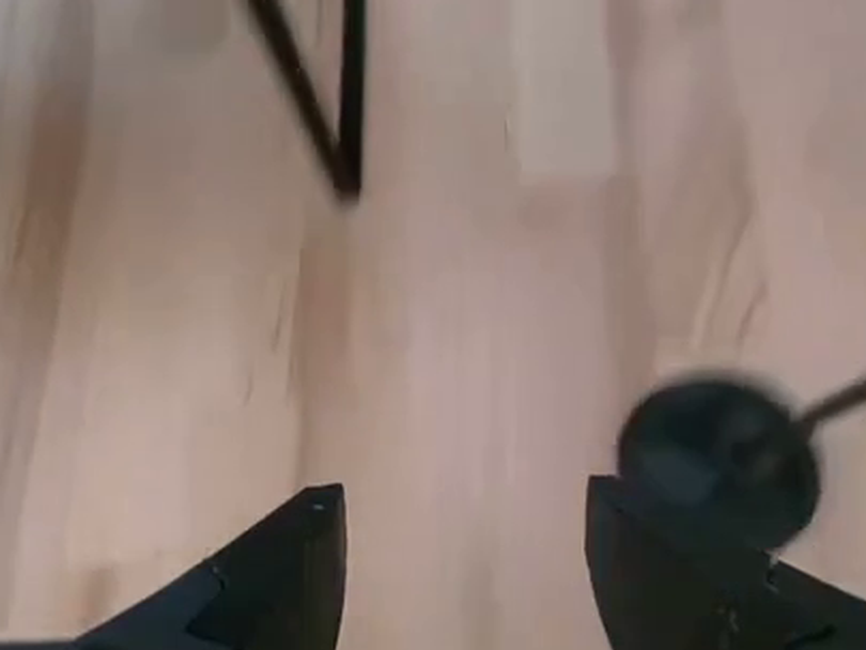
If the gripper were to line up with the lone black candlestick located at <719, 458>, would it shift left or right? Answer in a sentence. Aligning the TCP with the lone black candlestick located at <719, 458> requires a shift to the right.
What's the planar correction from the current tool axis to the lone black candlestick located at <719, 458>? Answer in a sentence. The sideways and vertical offset from the gripper's axis to the lone black candlestick located at <719, 458> is 10.0 cm to the right and 5.1 cm down.
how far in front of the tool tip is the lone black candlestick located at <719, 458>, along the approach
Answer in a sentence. In the gripper's forward direction, the gap from the tips to the lone black candlestick located at <719, 458> measures 12.6 cm.
